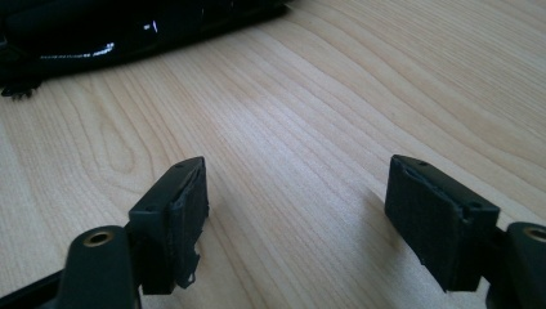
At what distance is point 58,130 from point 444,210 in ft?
0.49

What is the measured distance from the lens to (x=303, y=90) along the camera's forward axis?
13.6cm

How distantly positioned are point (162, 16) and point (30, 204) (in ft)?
0.34

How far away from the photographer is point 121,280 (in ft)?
0.16

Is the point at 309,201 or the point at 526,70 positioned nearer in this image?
the point at 309,201

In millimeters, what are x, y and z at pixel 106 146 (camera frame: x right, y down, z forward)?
(-71, -3, 120)

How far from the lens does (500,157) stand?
118 mm

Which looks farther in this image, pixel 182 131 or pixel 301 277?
pixel 182 131

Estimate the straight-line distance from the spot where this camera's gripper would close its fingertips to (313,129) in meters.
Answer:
0.02

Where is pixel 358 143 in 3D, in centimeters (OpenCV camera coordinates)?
(3.7, -0.5, 12.1)

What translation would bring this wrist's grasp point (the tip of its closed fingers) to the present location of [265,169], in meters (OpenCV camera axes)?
(-0.012, 0.000, 0.002)

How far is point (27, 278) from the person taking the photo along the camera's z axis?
0.09 meters

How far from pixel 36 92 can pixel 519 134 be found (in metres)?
0.23

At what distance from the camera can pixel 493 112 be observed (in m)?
0.13

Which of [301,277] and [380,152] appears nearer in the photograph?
[301,277]

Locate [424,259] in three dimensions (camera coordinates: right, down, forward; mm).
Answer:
(40, 28, 73)

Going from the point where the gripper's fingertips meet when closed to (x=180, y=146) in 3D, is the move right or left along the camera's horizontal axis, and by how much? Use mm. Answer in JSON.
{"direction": "left", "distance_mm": 48}

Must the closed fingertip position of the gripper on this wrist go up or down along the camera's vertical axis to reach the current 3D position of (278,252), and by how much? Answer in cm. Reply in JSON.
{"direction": "down", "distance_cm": 2.8}

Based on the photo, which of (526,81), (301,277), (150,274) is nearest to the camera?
(150,274)

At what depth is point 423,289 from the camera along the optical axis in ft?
0.30

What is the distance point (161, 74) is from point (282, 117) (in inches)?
2.63

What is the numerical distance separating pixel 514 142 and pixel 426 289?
0.261ft

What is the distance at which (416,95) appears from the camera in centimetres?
13.5

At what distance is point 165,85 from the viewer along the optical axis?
0.451 ft

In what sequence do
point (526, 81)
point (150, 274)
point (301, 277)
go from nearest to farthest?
point (150, 274) < point (301, 277) < point (526, 81)

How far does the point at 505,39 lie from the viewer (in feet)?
0.51

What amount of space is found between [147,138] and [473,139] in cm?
14.3
